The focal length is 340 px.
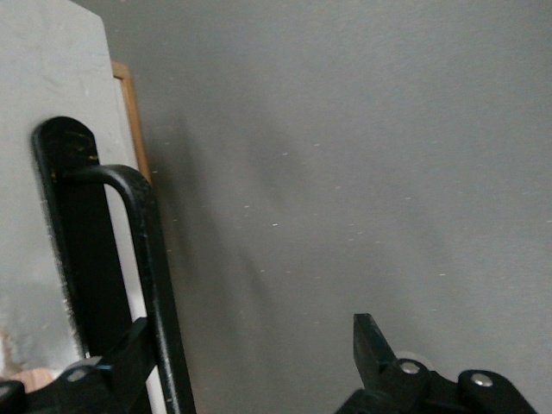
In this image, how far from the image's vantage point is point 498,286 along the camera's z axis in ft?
0.830

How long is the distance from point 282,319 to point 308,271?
0.173 ft

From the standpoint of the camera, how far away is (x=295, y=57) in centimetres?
25.7

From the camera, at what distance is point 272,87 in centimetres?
26.5

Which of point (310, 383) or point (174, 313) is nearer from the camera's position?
point (174, 313)

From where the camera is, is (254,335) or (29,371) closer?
(29,371)

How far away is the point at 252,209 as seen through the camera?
287mm

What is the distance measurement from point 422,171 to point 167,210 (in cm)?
21.9

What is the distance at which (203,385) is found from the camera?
13.08 inches

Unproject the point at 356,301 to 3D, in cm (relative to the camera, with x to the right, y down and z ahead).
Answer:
(6.6, 7.6, 28.0)

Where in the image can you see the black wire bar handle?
[147, 275]

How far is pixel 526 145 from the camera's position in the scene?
23.2cm

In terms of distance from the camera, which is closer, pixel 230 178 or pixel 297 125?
pixel 297 125

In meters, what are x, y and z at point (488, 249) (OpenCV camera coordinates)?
(0.158, 0.029, 0.250)

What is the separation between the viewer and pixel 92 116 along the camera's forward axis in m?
0.165

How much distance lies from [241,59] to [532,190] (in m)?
0.239

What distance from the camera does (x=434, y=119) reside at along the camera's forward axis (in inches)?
9.55

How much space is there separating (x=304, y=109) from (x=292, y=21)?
0.216 feet
